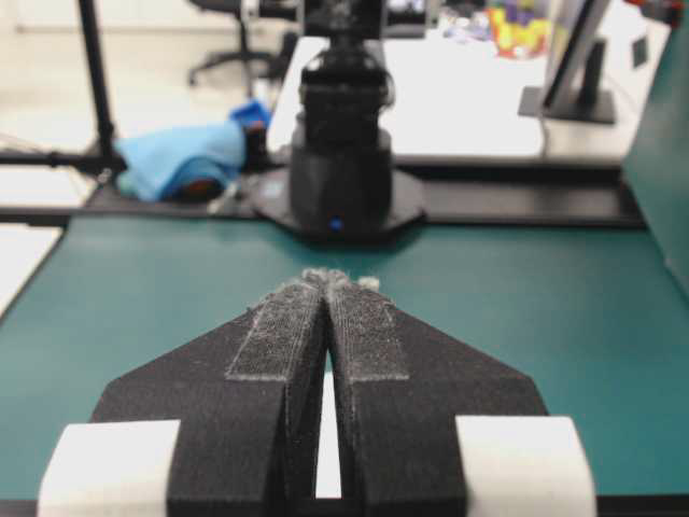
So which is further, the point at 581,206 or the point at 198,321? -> the point at 581,206
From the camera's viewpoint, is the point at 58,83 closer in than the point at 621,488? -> no
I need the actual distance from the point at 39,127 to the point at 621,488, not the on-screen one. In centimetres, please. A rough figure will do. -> 328 cm
